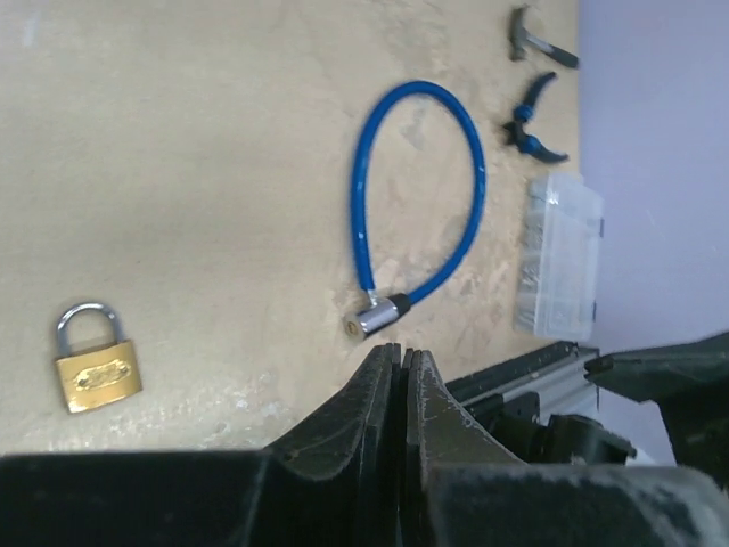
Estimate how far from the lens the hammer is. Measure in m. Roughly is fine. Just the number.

0.57

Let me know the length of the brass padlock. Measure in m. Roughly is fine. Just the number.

0.06

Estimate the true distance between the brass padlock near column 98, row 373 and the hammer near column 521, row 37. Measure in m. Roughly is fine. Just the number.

0.54

